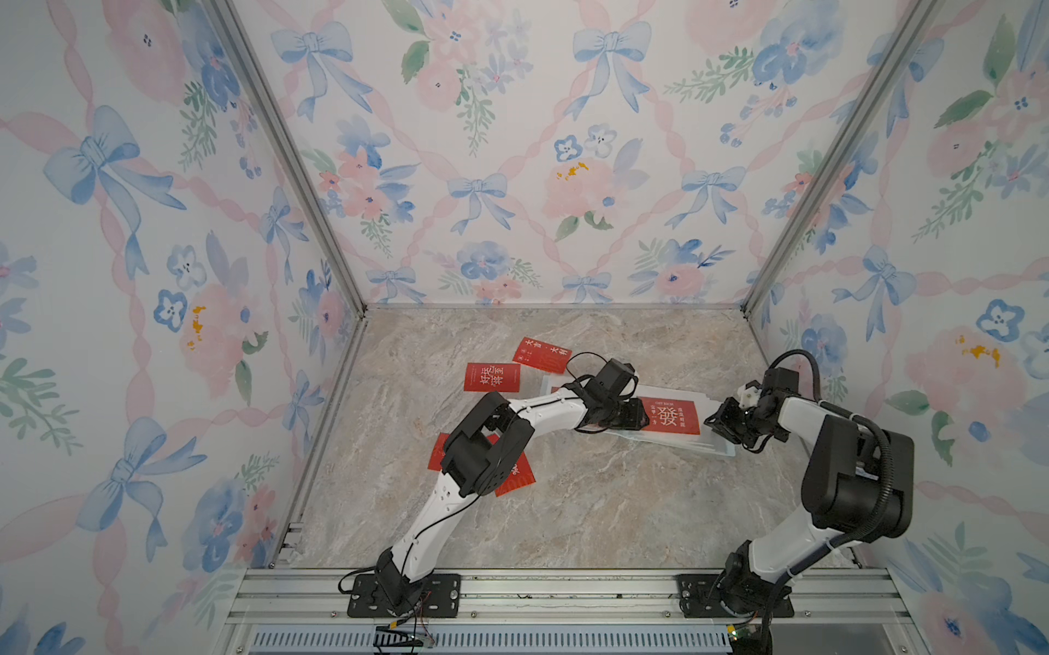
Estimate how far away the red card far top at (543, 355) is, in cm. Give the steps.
Opposite edges: (518, 348), (568, 362)
Real size ~ 14.2 cm
Size in pixels = sqrt((568 - 518)**2 + (362 - 348)**2) = 52 px
Focal length ~ 410 px
Depth = focal length * real size / size in pixels = 410 * 14.2 / 52 = 112.0 cm
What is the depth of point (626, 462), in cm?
92.8
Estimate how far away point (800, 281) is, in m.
1.04
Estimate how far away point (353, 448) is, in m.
0.95
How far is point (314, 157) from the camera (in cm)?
91.5
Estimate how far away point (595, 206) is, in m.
1.02
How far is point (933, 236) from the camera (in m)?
0.70
